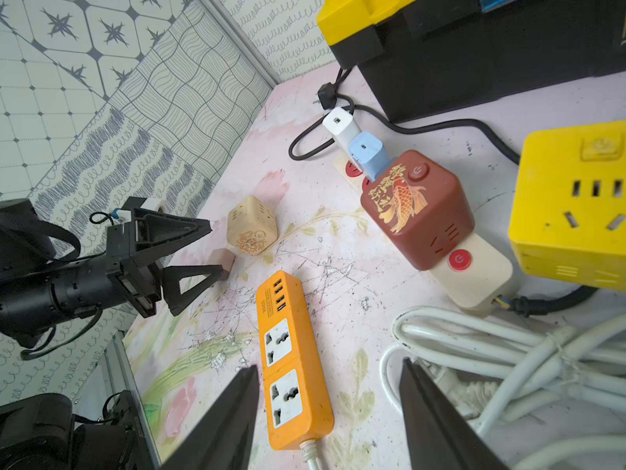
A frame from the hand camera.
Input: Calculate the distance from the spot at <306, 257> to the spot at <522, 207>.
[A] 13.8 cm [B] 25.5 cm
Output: [B]
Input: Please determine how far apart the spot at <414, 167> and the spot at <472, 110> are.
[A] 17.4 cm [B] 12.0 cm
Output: [A]
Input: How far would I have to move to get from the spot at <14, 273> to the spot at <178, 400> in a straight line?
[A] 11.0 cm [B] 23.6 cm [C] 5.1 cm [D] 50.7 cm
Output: [B]
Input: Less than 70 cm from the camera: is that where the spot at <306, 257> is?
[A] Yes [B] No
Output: [A]
